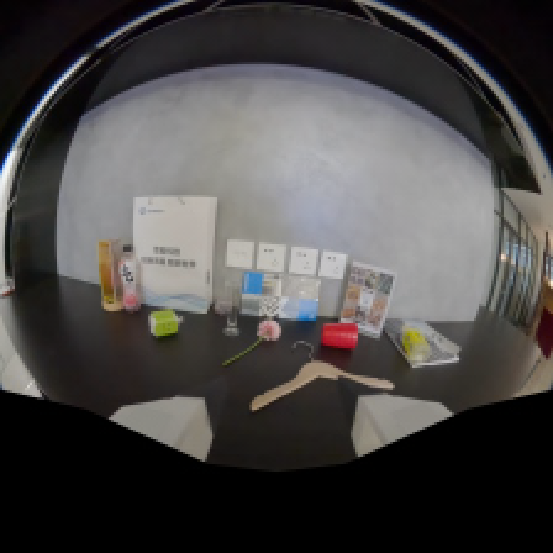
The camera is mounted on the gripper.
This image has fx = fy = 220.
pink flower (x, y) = (267, 329)
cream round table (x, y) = not in view
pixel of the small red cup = (339, 334)
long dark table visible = true
